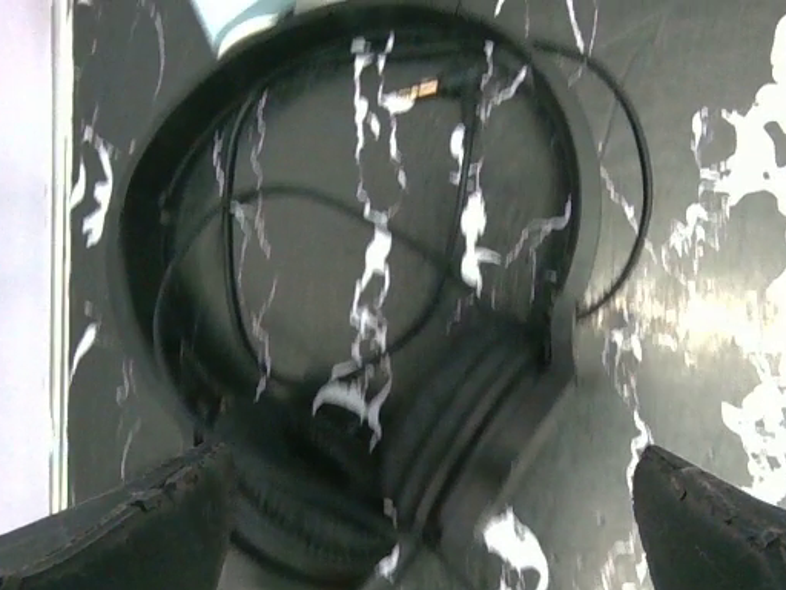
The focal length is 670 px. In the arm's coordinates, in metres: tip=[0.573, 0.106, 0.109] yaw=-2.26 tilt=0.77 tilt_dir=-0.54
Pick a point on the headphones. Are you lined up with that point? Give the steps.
Headphones: pixel (332, 500)
Going straight down, the gripper lands at: (471, 398)
Error right in the image ~ -0.041 m
Error up in the image ~ -0.029 m
Image right, in the arm's axes = (cos(yaw), sin(yaw)) = (cos(-2.26), sin(-2.26)) = (-0.636, -0.772)
Image up, in the arm's axes = (-sin(yaw), cos(yaw)) = (0.772, -0.636)
Move = error right * image right + error up * image up = -0.041 * (-0.636, -0.772) + (-0.029) * (0.772, -0.636) = (0.004, 0.050) m
Target = tip + move = (0.573, 0.106) + (0.004, 0.050) = (0.577, 0.156) m
Distance to move = sqrt(0.004**2 + 0.050**2) = 0.050 m
Lined up (within 0.02 m)? 0.050 >= 0.02, so no
